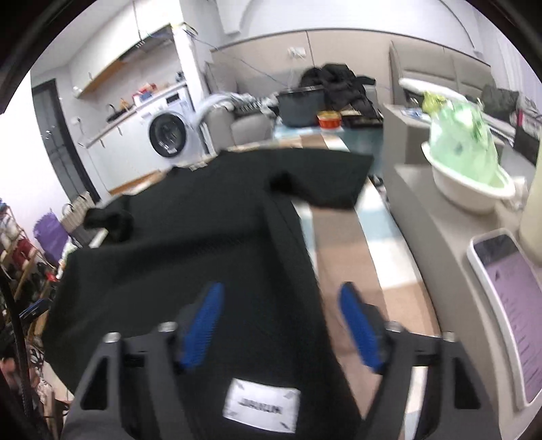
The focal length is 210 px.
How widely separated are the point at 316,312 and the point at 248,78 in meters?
2.61

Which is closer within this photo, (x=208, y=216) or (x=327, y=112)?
(x=208, y=216)

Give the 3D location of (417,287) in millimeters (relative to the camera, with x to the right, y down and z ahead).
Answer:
(151, 60, 183)

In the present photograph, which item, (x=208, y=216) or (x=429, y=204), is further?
(x=208, y=216)

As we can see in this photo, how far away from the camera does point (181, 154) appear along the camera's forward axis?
202.5 cm

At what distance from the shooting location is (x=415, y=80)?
146.4 cm

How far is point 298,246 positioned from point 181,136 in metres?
2.14

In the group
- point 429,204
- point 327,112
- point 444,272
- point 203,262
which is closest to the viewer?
point 444,272

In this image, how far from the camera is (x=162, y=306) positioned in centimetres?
22.7

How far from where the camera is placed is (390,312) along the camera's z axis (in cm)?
17.4

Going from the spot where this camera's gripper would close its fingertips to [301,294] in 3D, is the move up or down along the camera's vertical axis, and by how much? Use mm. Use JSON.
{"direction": "down", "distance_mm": 26}

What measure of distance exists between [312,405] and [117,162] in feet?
10.71

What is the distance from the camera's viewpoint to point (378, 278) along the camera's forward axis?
8.13 inches

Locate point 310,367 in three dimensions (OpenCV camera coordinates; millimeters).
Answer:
(27, 116, 149)

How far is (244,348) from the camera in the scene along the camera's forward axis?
17.5 centimetres

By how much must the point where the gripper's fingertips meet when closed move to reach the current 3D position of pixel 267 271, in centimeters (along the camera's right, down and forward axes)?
(-1.5, 1.0, 11.2)

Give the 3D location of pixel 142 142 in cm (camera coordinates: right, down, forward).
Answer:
(-166.7, -110.3, 195.0)

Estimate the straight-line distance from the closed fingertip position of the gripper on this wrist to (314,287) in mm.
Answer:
85

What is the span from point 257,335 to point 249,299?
0.04 metres

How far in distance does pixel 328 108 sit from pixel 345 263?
1.09m

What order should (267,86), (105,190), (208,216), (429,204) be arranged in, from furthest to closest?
(105,190) → (267,86) → (208,216) → (429,204)

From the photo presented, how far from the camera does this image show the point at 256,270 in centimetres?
24.5

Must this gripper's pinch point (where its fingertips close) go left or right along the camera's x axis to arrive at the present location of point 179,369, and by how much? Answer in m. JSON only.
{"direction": "left", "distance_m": 0.037}

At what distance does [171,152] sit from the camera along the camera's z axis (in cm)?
193.6

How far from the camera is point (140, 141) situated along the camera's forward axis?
193.8 cm

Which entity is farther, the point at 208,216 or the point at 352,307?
the point at 208,216

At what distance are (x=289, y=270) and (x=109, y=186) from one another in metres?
3.53
